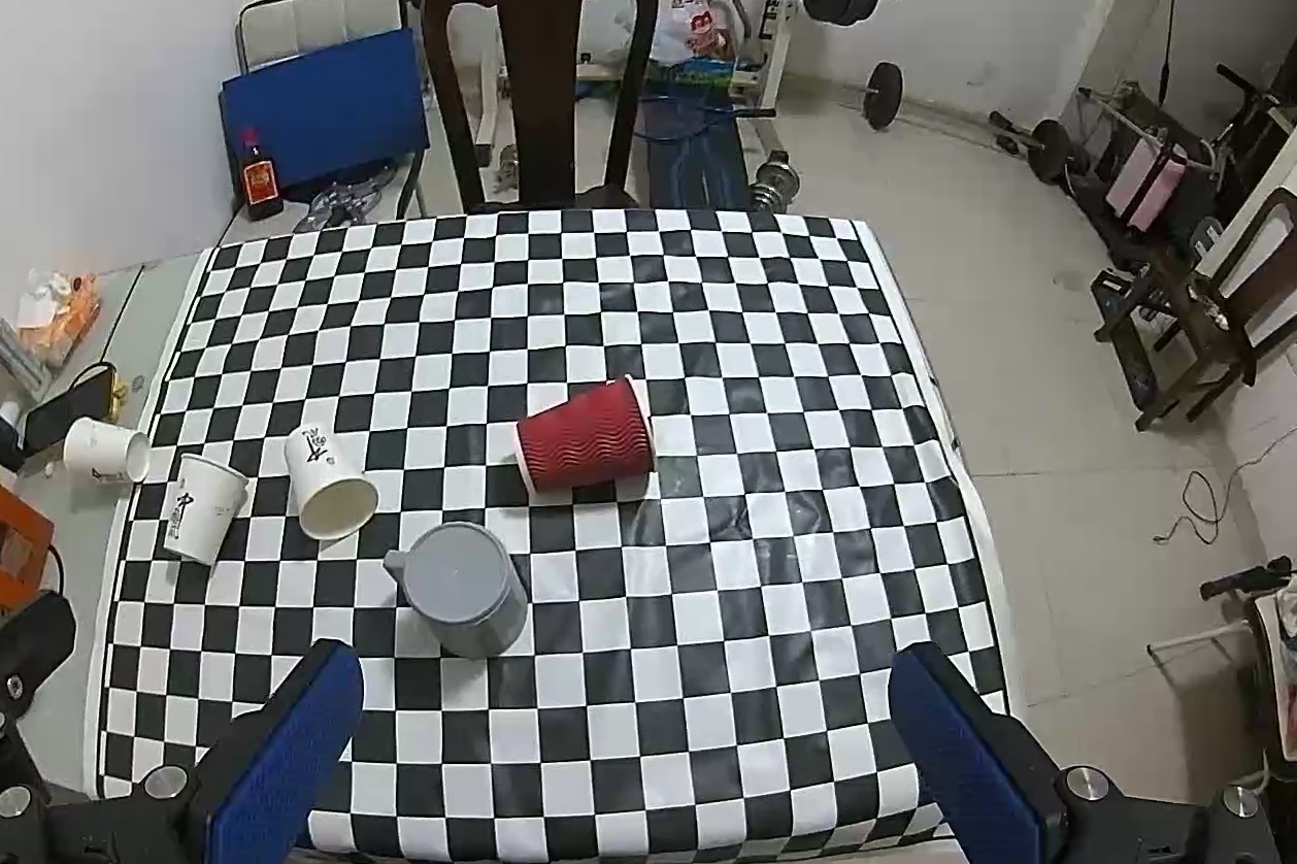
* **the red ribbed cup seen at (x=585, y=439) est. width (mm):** 79
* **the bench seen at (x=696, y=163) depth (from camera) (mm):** 1708
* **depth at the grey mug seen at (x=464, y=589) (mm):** 416
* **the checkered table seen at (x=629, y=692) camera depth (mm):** 482
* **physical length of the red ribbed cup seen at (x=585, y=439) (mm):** 111
